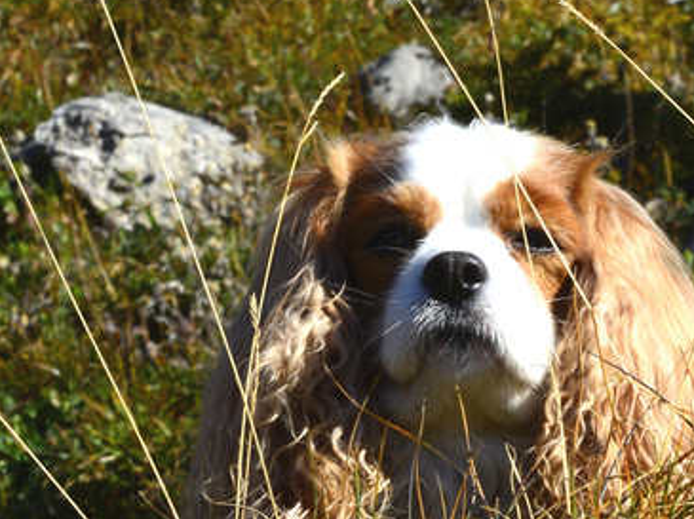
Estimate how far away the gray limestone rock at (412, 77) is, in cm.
625.4
